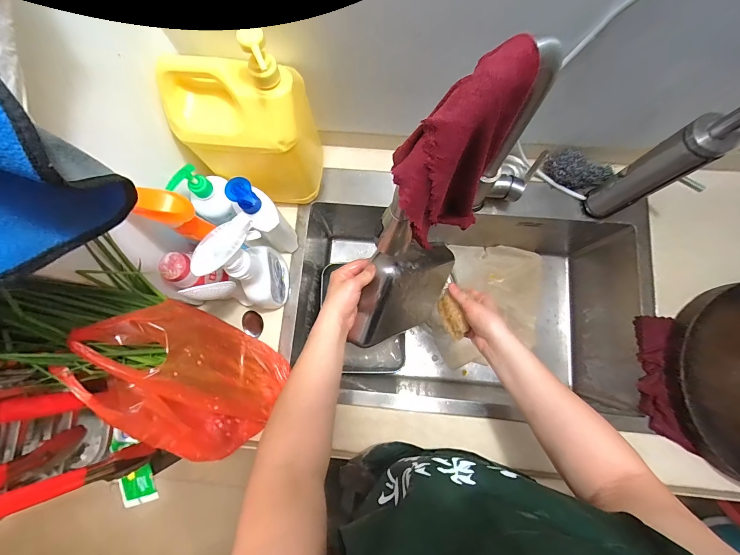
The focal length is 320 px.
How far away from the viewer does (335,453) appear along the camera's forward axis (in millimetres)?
556

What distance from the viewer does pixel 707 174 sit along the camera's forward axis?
0.651 metres

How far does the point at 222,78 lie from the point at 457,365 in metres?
0.707

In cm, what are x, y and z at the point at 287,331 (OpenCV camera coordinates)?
(-15.4, 10.1, 60.1)

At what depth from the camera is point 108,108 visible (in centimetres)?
36.1

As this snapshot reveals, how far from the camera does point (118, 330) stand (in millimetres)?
369

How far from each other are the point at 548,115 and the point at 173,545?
2054mm

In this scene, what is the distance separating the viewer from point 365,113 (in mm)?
651

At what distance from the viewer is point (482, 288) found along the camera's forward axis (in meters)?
0.813

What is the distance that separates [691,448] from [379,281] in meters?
0.582

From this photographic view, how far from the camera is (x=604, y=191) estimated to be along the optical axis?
0.553 meters

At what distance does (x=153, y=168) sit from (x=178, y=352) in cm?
24.6

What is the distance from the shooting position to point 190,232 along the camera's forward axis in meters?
0.424

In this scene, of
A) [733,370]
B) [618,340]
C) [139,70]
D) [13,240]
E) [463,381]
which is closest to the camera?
[13,240]

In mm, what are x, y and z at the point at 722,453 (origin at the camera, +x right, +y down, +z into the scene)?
(550, 275, 500)

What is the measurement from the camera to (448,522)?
0.852ft

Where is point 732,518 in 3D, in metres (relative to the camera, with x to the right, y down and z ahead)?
(1.062, 0.706, 0.939)

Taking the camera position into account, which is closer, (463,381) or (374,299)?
(374,299)

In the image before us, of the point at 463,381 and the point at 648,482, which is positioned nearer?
the point at 648,482

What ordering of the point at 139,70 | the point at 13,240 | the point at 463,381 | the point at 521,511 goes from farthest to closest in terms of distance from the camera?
the point at 463,381, the point at 139,70, the point at 521,511, the point at 13,240

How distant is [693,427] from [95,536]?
6.458ft

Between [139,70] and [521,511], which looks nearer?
[521,511]

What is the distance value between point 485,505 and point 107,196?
1.323 feet
